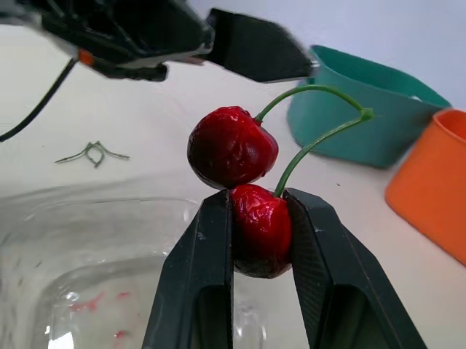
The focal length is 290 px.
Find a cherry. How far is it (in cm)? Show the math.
Location: (231, 152)
Opposite edges: (205, 117), (254, 180)
Size in the image = √((254 − 205)² + (180 − 117)²) = 80 px
Actual size ≈ 2.7 cm
Depth = focal length × actual size / size in the image = 290 × 2.7 / 80 = 9.8 cm
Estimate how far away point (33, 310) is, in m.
0.21
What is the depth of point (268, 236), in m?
0.08
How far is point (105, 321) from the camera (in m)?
0.22
